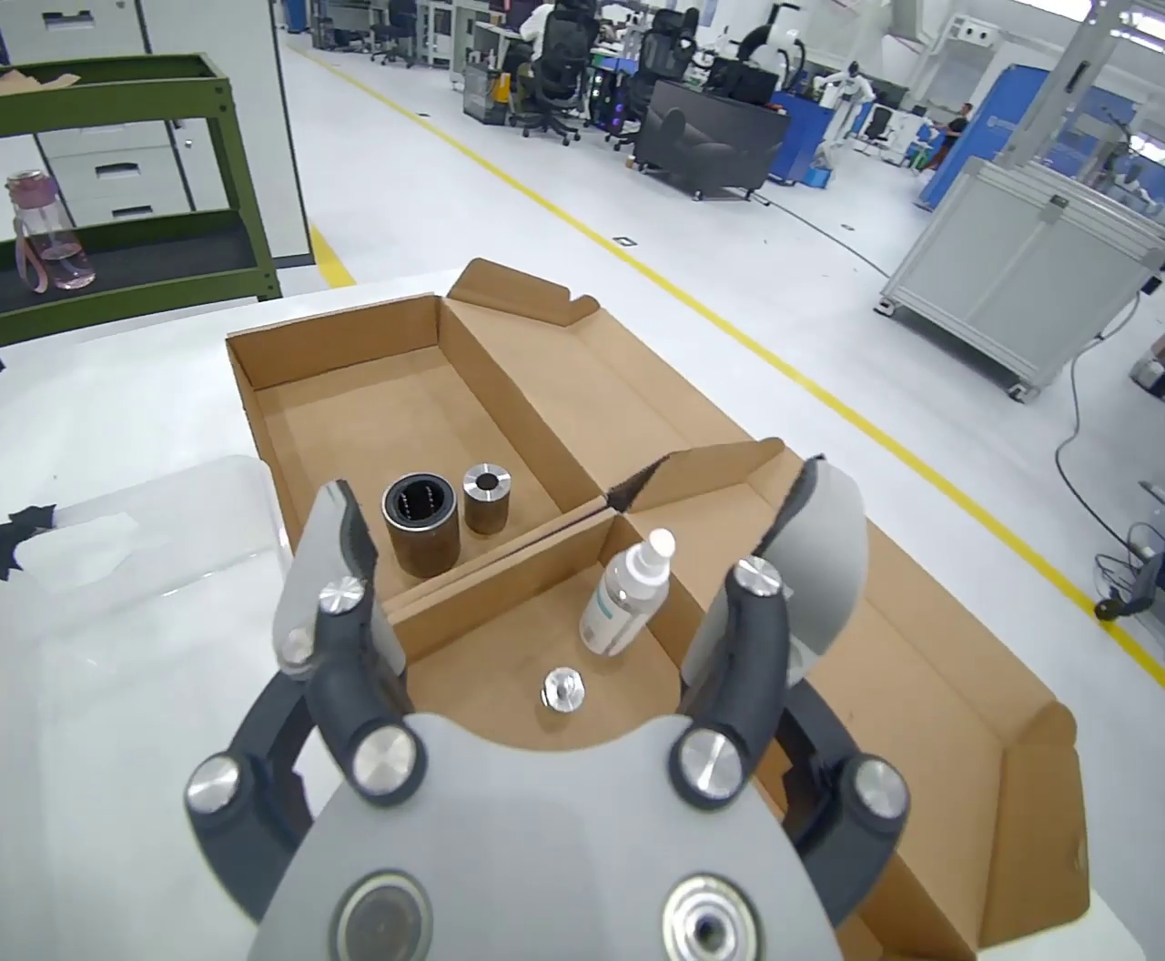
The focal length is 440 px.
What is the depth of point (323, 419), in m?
0.43
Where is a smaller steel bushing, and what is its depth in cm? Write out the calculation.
Position in the image: (486, 499)
Edges: (487, 463), (487, 535)
Size in the image = 535 - 463 = 72 px
Actual size: about 6.2 cm
Distance from the camera = focal length * actual size / size in the image = 440 * 6.2 / 72 = 37.9 cm
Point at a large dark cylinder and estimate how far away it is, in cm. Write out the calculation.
Position in the image: (421, 526)
Edges: (390, 536), (458, 513)
Size in the image = sqrt((458 - 390)^2 + (536 - 513)^2) = 72 px
Actual size: about 4.9 cm
Distance from the camera = focal length * actual size / size in the image = 440 * 4.9 / 72 = 29.9 cm
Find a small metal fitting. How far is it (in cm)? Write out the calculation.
Position in the image: (562, 689)
Edges: (542, 684), (584, 695)
Size in the image = sqrt((584 - 542)^2 + (695 - 684)^2) = 43 px
Actual size: about 2.9 cm
Distance from the camera = focal length * actual size / size in the image = 440 * 2.9 / 43 = 29.7 cm
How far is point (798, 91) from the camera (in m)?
3.94
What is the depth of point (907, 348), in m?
2.35
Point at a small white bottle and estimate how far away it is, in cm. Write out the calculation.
Position in the image: (626, 594)
Edges: (601, 577), (660, 606)
Size in the image = sqrt((660 - 601)^2 + (606 - 577)^2) = 66 px
Actual size: about 4.0 cm
Distance from the camera = focal length * actual size / size in the image = 440 * 4.0 / 66 = 26.7 cm
